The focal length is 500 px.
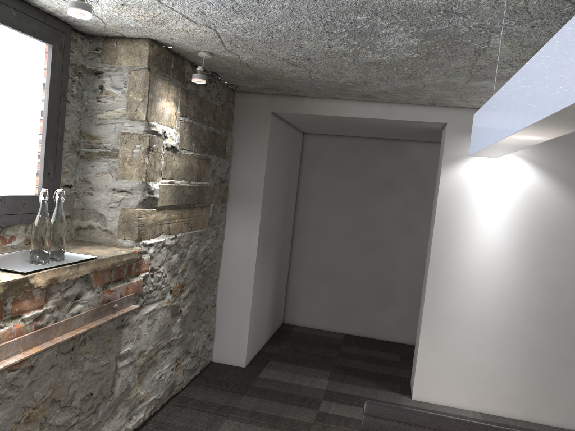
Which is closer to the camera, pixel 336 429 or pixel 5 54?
pixel 5 54

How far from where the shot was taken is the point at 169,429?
9.48 ft

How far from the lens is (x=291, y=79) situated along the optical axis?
317 centimetres

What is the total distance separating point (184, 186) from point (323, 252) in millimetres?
2395

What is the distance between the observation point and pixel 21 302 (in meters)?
1.79

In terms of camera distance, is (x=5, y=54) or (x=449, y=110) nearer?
(x=5, y=54)

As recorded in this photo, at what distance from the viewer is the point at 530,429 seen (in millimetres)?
3399

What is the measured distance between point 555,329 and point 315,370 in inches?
70.5

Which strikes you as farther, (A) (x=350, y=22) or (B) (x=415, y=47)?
(B) (x=415, y=47)

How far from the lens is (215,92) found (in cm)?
336

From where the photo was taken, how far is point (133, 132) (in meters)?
2.59

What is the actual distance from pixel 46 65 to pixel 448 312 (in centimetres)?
297

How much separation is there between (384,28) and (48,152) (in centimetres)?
164

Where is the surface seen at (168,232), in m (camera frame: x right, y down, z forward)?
(-0.70, 0.10, 2.94)

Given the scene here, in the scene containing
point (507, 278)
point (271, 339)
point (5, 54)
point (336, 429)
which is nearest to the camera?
point (5, 54)

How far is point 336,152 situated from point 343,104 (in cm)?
140

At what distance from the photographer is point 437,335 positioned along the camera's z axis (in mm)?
3617

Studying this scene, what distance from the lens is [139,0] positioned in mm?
1967

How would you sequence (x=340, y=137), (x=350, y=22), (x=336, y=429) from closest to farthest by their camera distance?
1. (x=350, y=22)
2. (x=336, y=429)
3. (x=340, y=137)

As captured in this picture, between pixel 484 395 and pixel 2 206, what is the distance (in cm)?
328

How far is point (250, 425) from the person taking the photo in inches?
120

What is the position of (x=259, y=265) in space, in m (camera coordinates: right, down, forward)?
(-0.23, 0.40, 3.99)

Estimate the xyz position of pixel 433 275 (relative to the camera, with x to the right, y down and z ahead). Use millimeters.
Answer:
(1055, 433, 3605)
